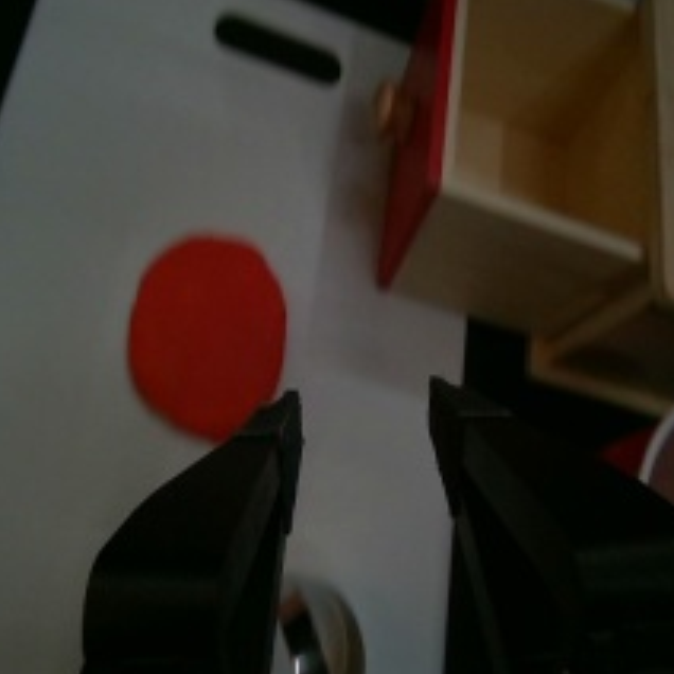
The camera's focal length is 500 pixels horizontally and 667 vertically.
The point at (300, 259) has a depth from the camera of 0.294 m.
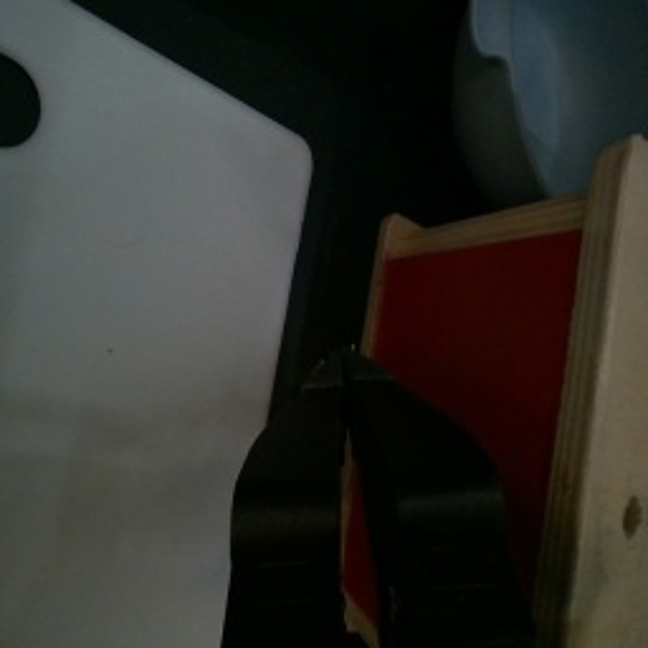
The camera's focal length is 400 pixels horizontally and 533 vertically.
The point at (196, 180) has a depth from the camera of 0.162 m.
